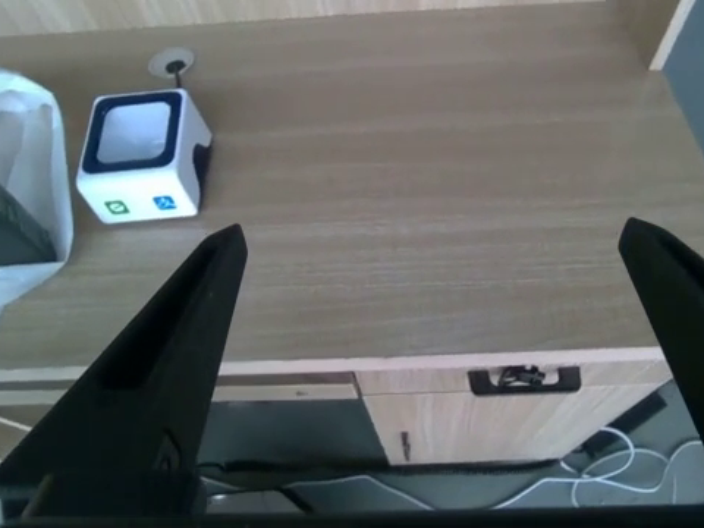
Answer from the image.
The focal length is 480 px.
the depth at pixel [600, 35]? Roughly 58.3 centimeters from the viewpoint.
How far does the camera sit from pixel [429, 65]? Estimated at 58.0 centimeters.
Which lies at a shorter distance from the camera: pixel [678, 461] or pixel [499, 69]? Pixel [499, 69].
